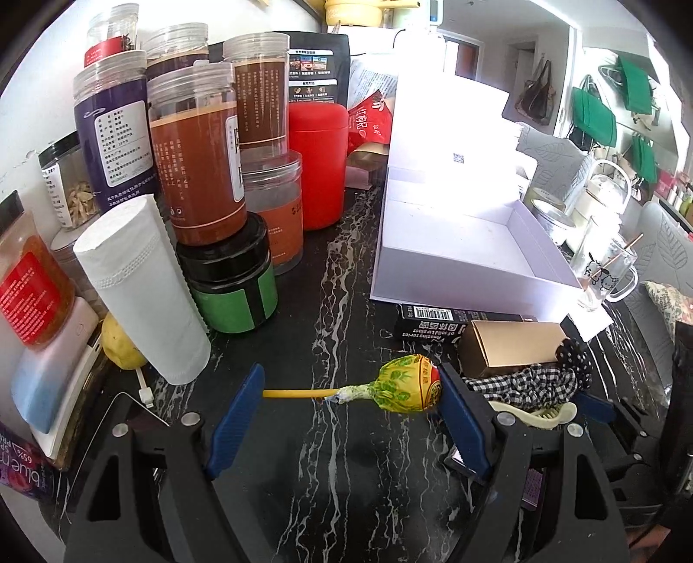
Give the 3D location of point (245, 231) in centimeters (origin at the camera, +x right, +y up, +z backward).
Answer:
(-7.1, 4.4, -17.8)

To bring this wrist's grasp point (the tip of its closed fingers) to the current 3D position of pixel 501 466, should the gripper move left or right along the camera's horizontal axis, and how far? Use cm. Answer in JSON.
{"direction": "right", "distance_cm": 4.2}

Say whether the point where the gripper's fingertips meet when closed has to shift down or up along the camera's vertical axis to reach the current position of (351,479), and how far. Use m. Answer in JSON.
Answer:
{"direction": "down", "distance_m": 0.081}

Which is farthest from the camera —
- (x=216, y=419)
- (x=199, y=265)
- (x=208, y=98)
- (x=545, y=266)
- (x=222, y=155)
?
(x=545, y=266)

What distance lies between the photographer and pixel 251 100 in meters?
0.16

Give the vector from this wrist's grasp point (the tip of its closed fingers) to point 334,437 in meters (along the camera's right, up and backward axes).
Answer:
(-0.007, -0.060, -0.025)

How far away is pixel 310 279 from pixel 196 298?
4.53 inches

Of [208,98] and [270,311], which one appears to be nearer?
[208,98]

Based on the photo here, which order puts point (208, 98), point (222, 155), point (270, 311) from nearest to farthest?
point (208, 98), point (222, 155), point (270, 311)

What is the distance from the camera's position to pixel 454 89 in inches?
14.65

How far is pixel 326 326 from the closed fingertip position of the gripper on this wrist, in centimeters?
9.3

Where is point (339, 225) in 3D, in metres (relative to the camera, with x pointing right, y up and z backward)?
(-0.007, 0.088, -0.339)

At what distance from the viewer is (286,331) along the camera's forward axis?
216 millimetres

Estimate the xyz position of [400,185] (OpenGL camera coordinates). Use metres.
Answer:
(0.085, 0.164, -0.378)

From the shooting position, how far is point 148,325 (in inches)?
4.95

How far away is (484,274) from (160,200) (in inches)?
10.41

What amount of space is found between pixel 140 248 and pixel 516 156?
632 mm

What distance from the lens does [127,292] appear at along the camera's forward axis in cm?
10.5

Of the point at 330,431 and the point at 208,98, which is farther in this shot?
the point at 330,431

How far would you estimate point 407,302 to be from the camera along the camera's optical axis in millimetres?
242

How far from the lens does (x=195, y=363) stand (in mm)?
171

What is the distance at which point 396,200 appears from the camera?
1.297ft

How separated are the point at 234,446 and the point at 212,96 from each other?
0.561 feet

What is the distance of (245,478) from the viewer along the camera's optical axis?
0.13 m

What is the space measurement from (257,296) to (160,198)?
0.11m

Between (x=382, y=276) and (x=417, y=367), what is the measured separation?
13.7 cm

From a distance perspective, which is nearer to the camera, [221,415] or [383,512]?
[221,415]
